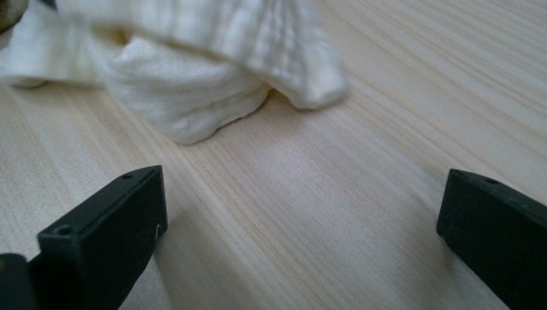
### For this image, determine the depth of the cloth at (195, 84). (in centimeters)
9.3 centimetres

### Which one is farther, camera-wise: the surface at (306, 106) or the surface at (358, 224)?
The surface at (306, 106)

### Tell me the distance from the camera to the surface at (132, 167). (in centimeters)
10.7 centimetres

### How far is the surface at (311, 265) away from the cloth at (195, 84) in centimeters?
7.1 centimetres

### Taking 29 centimetres as the threshold, is the surface at (383, 111) beyond it from the camera? (yes/no)
No

